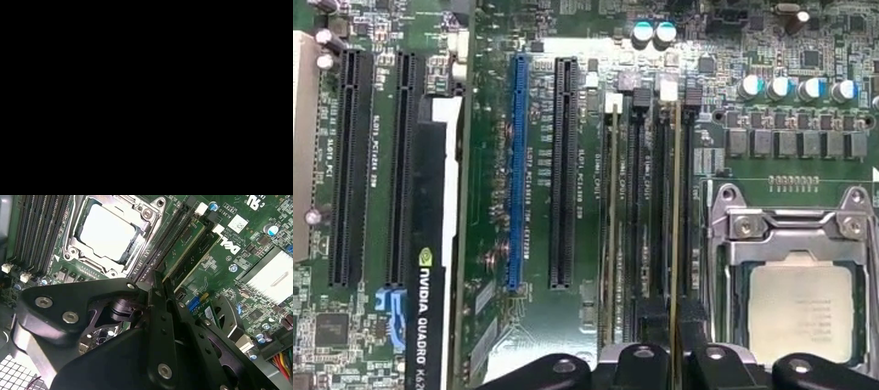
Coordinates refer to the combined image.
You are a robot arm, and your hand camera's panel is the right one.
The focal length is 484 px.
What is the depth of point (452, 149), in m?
0.12
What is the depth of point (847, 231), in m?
0.20
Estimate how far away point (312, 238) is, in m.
0.18
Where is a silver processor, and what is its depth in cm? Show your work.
Position in the image: (804, 308)
Edge pixels: (747, 310), (853, 306)
Size in pixels = sqrt((853 - 747)^2 + (310 - 306)^2) = 106 px
Physical size: about 4.4 cm
Distance = focal length * physical size / size in pixels = 484 * 4.4 / 106 = 20.1 cm
